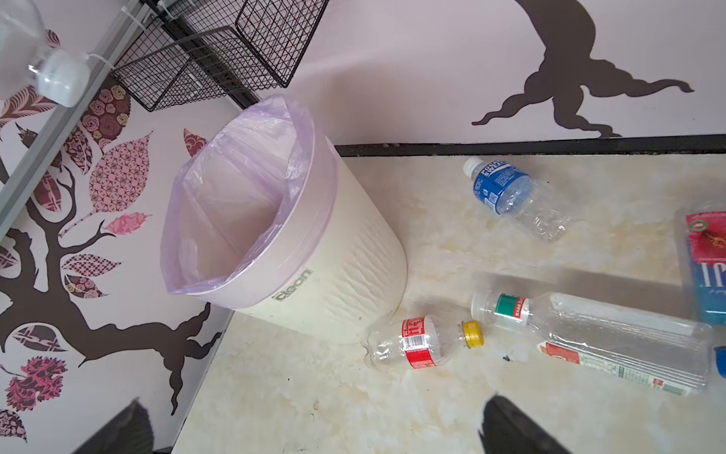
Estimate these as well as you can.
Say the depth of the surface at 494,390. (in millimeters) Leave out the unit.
457

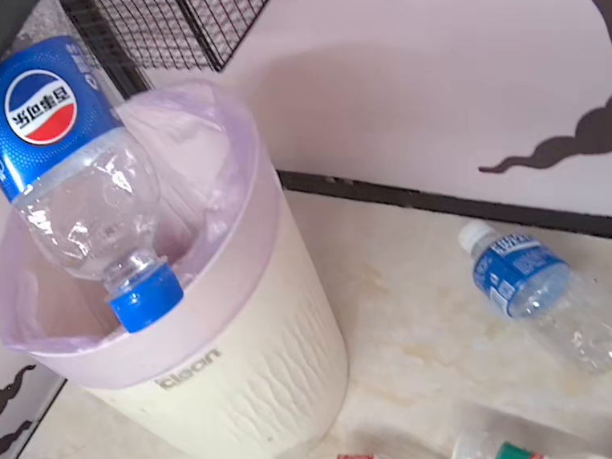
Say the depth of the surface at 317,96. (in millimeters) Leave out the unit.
703

